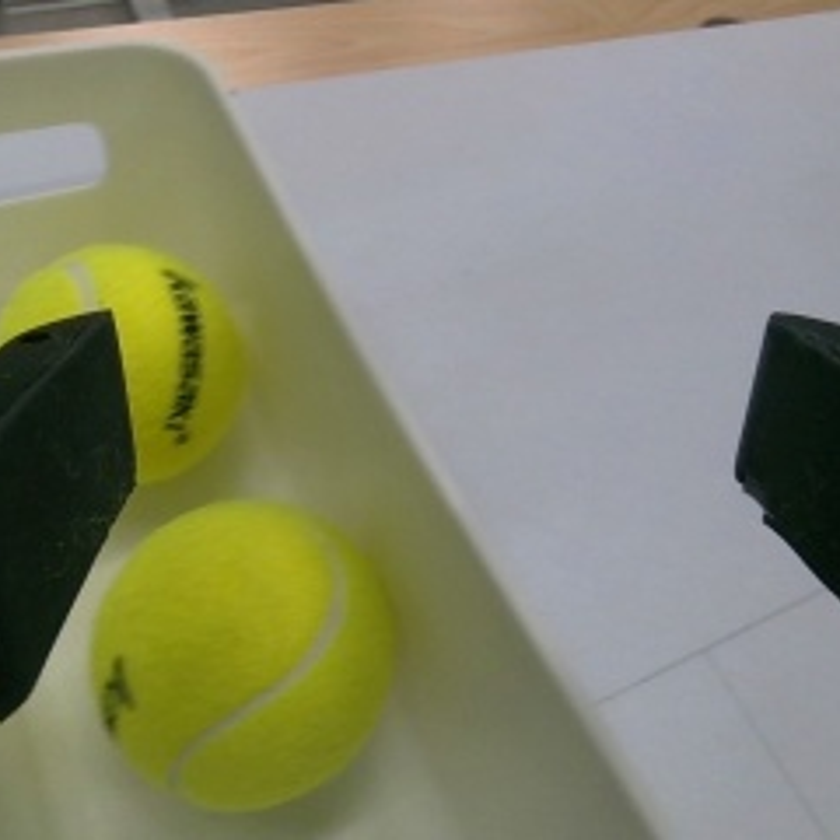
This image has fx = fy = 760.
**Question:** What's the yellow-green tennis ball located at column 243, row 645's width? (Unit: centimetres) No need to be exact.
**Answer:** Best guess: 6 cm.

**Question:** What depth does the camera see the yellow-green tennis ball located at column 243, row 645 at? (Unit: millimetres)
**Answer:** Its depth is about 148 mm.

